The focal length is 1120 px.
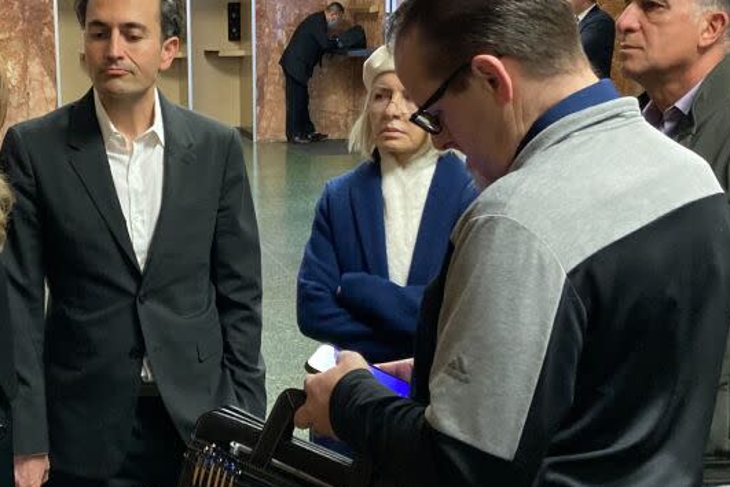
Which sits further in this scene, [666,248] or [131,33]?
[131,33]

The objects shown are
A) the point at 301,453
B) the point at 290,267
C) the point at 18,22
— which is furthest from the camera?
the point at 18,22

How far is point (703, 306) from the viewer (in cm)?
133

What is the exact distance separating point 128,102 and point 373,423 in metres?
1.20

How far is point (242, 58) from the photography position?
14707mm

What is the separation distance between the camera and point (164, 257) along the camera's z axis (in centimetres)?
230

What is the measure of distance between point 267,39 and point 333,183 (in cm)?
1188

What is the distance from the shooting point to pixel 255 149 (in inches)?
522

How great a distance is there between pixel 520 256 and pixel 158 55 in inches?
53.2

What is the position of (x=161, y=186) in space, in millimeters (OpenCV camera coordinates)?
(-432, -121, 2349)

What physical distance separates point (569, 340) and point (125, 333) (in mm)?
1257

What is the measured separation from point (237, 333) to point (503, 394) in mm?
1302

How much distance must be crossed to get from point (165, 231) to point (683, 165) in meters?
1.23

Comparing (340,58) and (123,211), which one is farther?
(340,58)

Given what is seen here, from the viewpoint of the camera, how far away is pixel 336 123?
14.4 metres

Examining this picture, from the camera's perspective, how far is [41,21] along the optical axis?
1354cm

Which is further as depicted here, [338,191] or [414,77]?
[338,191]

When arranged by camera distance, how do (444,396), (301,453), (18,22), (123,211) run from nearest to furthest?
(444,396) → (301,453) → (123,211) → (18,22)

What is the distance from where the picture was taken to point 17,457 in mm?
2185

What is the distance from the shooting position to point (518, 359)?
121 cm

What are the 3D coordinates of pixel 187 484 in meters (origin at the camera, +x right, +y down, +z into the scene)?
(-0.27, 0.36, 1.69)

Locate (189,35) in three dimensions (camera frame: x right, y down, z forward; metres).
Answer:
(-2.31, -2.74, 14.52)

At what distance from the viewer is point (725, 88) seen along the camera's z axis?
2.29 metres
